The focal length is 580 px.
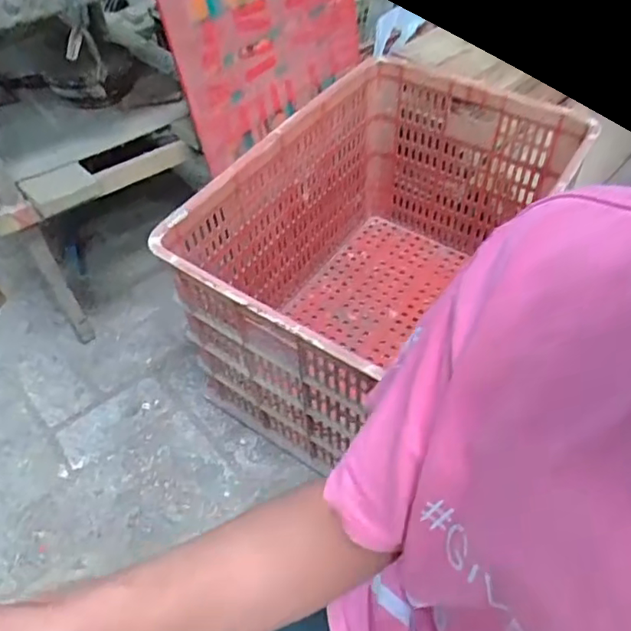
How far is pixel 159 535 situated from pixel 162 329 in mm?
415

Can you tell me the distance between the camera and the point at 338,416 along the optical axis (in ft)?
2.695

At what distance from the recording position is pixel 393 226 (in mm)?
1331

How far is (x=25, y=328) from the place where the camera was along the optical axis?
1.189 meters

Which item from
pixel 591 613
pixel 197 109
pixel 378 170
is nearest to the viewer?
pixel 591 613

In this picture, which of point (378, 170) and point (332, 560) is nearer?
point (332, 560)

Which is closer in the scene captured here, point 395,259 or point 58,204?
point 58,204

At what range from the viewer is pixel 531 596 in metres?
0.258

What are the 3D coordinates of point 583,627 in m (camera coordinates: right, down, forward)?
(0.109, 0.127, 0.235)

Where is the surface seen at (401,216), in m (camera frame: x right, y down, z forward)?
(0.196, -0.225, 1.310)

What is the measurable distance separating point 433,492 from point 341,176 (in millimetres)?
929

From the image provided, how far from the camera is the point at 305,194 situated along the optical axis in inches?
41.82

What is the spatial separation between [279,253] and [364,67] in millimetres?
377

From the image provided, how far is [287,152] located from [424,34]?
1.643 feet

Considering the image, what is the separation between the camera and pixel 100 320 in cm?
115.1

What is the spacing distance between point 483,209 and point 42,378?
92.5 cm

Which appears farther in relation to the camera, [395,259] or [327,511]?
[395,259]

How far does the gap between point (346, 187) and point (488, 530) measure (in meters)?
0.995

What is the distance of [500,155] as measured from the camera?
41.62 inches

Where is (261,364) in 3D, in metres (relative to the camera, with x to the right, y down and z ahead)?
(-0.079, 0.072, 0.840)

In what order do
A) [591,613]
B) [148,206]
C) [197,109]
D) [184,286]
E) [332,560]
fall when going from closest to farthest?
[591,613], [332,560], [184,286], [197,109], [148,206]

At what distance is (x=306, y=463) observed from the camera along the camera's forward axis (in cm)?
97.3

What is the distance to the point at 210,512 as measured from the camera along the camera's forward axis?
92.4 cm
